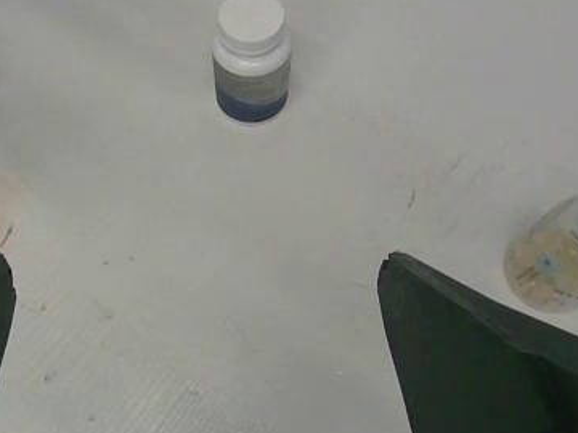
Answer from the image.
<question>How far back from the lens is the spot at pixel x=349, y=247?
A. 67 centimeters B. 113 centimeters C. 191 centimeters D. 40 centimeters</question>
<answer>D</answer>
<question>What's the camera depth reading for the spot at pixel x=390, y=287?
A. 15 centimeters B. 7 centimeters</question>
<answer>A</answer>
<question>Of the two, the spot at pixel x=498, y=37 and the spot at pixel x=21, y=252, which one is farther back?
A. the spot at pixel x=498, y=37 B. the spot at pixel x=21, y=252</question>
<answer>A</answer>
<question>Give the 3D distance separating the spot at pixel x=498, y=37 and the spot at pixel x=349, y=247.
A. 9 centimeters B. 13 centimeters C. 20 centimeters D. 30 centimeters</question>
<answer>C</answer>
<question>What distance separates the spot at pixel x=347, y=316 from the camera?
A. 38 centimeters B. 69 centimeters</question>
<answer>A</answer>
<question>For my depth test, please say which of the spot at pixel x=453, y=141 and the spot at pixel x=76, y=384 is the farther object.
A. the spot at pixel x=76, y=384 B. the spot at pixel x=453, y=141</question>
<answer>B</answer>
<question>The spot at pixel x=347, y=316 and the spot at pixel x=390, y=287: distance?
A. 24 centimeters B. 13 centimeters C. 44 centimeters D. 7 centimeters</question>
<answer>A</answer>
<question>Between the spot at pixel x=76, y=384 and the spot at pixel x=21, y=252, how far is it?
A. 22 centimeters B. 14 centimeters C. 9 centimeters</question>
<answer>C</answer>
